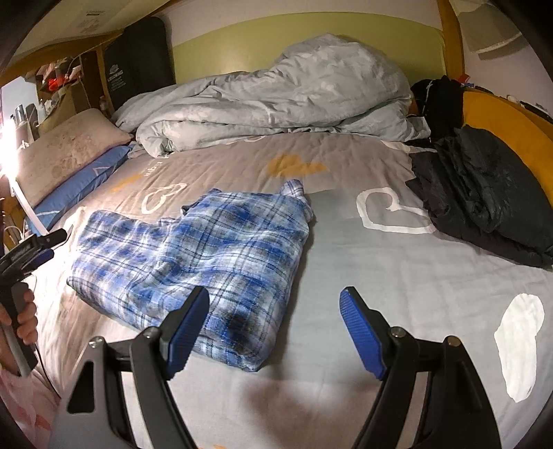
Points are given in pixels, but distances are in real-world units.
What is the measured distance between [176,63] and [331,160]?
105.8cm

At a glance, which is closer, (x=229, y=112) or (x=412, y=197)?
(x=412, y=197)

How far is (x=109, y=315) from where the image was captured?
0.210 metres

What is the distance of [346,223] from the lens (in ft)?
0.916

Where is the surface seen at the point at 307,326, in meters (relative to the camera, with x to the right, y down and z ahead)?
(0.029, 0.086, 0.178)

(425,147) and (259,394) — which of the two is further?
(425,147)

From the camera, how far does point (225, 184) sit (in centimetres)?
43.6

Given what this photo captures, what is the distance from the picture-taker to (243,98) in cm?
64.1

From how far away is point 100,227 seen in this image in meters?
0.292

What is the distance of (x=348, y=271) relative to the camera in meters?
0.220

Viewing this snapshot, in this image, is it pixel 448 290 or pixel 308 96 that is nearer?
pixel 448 290

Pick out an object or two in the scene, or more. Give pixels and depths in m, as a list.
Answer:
- shirt (207, 263): 0.198 m

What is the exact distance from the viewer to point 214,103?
62.6cm

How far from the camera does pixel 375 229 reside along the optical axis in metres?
0.260

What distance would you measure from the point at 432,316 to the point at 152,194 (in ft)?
1.972

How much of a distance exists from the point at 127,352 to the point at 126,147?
3.674ft

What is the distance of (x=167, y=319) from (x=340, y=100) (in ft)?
2.104

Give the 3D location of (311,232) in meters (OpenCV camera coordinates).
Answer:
(0.048, 0.000, 0.276)
